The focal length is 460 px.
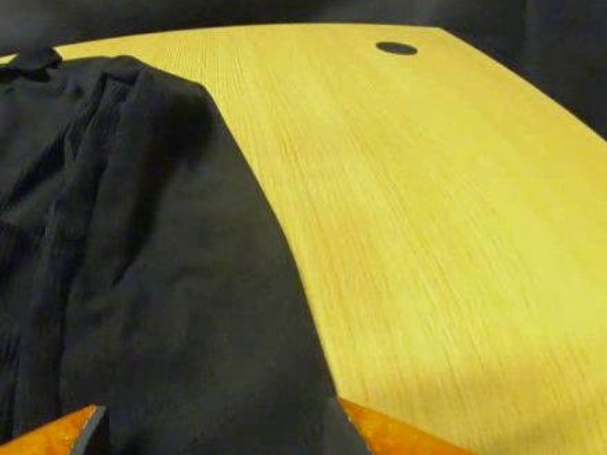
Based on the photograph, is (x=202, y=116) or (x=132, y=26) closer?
(x=202, y=116)

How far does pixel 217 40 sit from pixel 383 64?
0.712ft

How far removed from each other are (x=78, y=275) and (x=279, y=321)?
0.323 feet

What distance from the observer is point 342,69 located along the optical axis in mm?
438

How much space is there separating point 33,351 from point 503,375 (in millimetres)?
198

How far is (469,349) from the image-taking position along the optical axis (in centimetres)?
18.2

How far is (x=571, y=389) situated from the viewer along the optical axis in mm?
167

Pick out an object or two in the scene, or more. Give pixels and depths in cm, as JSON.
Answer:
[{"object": "counter", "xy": [501, 242], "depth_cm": 23.9}]

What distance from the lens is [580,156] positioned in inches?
12.94

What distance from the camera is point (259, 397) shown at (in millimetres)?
156

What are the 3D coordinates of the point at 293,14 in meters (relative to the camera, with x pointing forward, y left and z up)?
(0.743, -0.004, 0.434)

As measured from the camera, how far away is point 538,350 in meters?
0.182

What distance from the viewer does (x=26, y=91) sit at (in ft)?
1.215

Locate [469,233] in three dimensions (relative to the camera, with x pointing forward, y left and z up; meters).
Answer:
(0.243, -0.093, -0.002)

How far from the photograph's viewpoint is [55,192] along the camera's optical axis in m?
0.246

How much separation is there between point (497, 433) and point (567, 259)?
0.130 metres

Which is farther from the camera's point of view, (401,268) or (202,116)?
(202,116)

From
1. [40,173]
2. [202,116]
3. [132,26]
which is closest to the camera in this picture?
[40,173]
